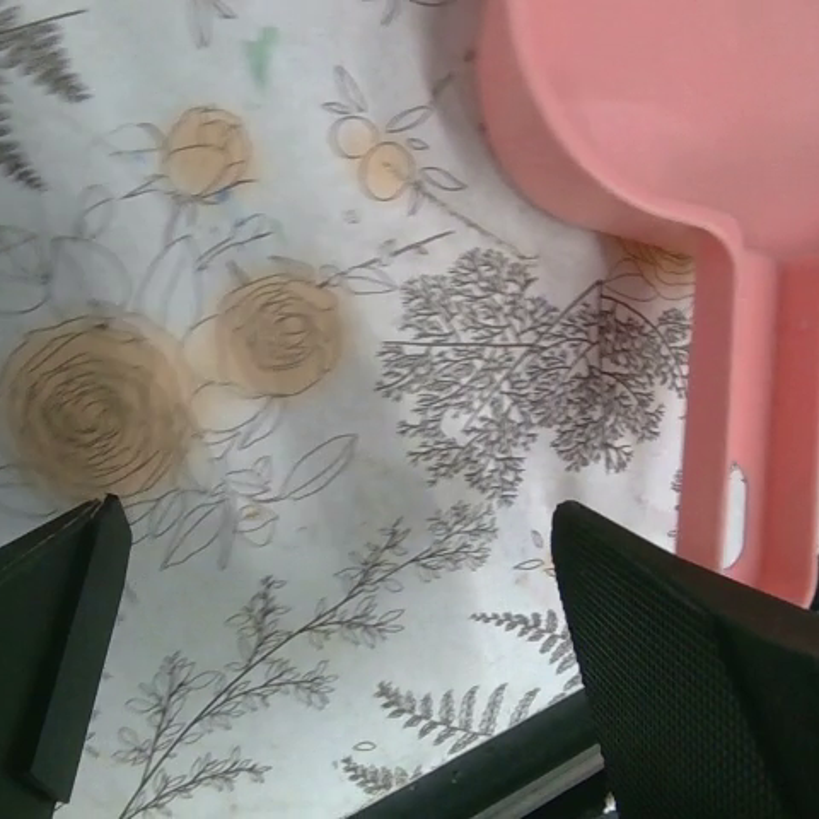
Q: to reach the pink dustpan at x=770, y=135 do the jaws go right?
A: Yes
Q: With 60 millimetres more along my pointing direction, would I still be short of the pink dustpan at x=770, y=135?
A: Yes
